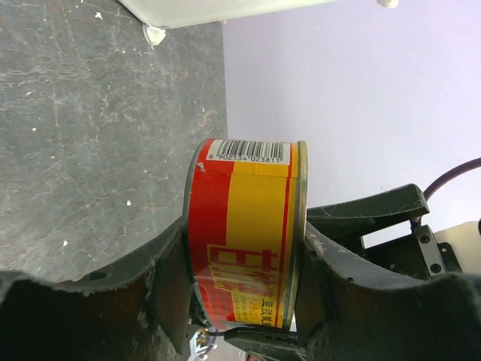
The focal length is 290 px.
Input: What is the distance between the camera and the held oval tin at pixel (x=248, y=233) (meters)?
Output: 0.102m
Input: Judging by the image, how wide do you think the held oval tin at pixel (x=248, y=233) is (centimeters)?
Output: 4.3cm
